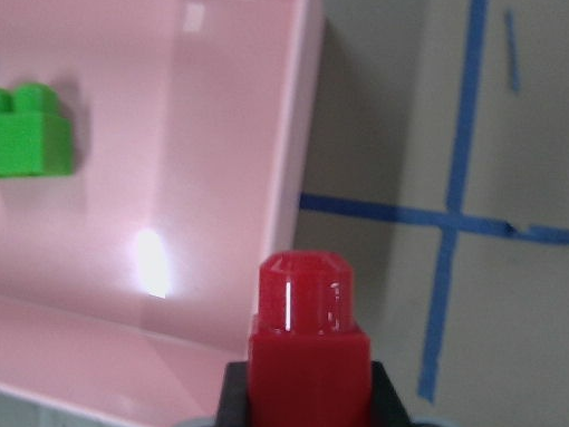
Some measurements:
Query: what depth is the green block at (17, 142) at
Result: 320 mm
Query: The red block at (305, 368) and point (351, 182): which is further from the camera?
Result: point (351, 182)
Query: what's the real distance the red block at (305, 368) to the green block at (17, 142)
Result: 267 mm
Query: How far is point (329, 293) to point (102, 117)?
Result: 260 mm
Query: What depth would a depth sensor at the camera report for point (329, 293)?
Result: 141 mm
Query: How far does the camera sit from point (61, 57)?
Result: 352 mm
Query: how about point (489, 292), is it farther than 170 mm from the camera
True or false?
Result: true
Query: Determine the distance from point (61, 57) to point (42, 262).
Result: 143 mm
